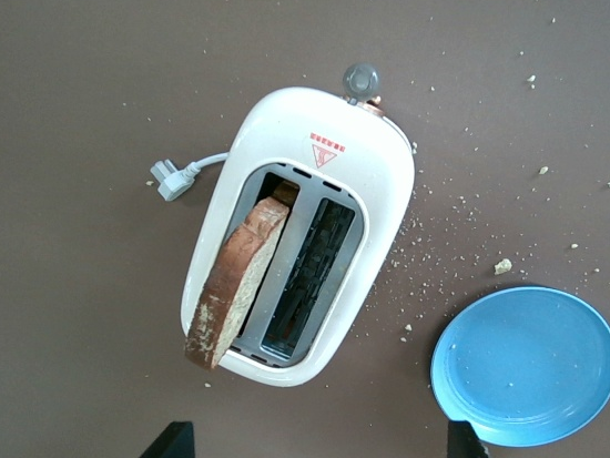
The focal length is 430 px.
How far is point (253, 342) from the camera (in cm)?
33.2
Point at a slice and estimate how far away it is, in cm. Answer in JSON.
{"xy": [243, 257], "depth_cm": 24.0}
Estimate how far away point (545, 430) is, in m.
0.494
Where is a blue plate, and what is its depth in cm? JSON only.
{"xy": [527, 359], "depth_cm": 48.0}
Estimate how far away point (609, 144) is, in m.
0.409
